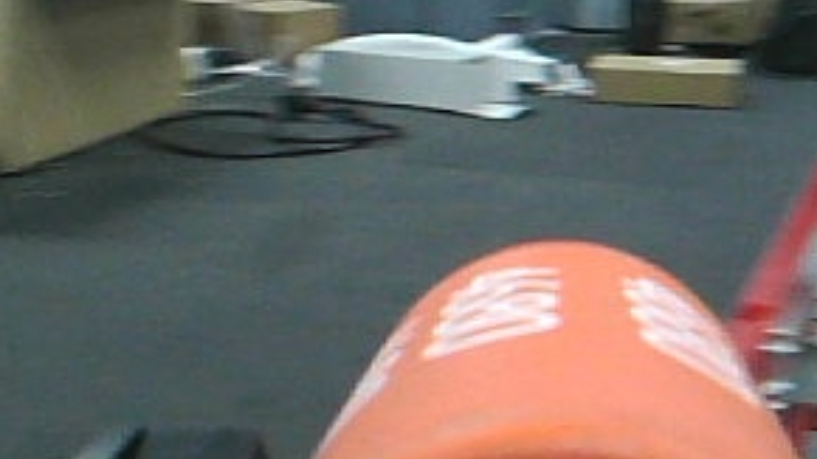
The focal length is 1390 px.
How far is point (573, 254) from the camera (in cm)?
16.5
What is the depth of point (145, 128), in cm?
177.0
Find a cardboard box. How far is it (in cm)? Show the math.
Position in the image: (660, 80)
Endpoints: (592, 76), (741, 83)
Apparent size = √((741 - 592)² + (83 - 76)²) = 149 px
True size ≈ 21.3 cm
Depth = focal length × true size / apparent size = 1390 × 21.3 / 149 = 198.7 cm
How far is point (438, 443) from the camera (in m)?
0.088
